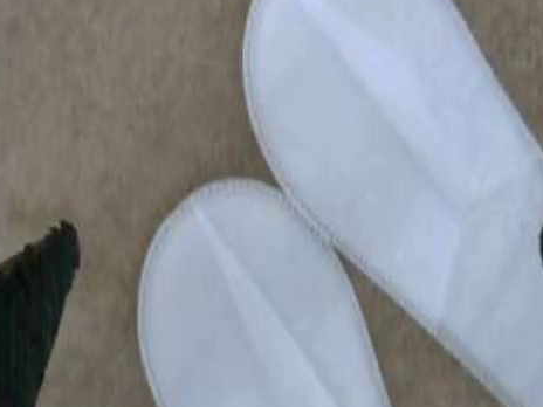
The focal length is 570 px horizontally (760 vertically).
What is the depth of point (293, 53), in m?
0.291
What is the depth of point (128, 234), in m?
0.302
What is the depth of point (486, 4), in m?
0.306
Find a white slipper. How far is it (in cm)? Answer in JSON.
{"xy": [392, 136], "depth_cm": 30.0}
